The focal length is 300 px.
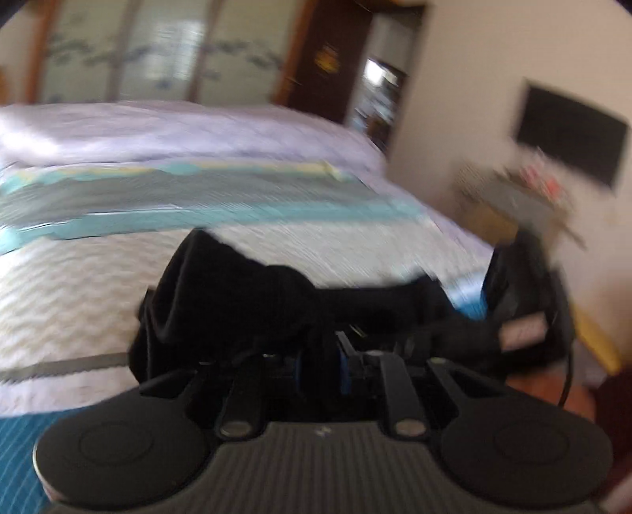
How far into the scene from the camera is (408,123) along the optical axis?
197.4 centimetres

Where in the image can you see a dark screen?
[568, 138]

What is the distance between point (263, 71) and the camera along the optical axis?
1.822m

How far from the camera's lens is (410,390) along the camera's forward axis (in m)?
0.074

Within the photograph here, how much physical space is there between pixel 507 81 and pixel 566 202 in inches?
33.39

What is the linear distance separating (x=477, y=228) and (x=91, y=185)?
1.513 m

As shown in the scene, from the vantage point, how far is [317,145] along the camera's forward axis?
44.16 inches

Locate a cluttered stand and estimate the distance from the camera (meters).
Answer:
(525, 197), 1.020 meters

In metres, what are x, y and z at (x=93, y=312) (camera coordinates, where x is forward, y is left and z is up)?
(0.249, 0.253, -0.043)

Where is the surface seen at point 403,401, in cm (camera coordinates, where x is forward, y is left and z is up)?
(6.8, -2.0, -3.3)

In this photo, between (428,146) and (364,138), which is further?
(428,146)

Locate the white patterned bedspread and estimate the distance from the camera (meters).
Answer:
[78,285], 0.271 meters

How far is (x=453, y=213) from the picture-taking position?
174.9 cm

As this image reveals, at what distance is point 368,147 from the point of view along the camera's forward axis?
1.228 meters

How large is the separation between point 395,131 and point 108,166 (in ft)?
6.746

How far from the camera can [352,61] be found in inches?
87.32

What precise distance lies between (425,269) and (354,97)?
260.2cm

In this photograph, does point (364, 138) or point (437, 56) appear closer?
point (364, 138)

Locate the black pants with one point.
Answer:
(245, 293)

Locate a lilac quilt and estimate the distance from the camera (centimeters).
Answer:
(178,130), 84.6 centimeters

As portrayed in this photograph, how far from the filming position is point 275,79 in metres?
1.906

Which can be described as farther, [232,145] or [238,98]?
[238,98]
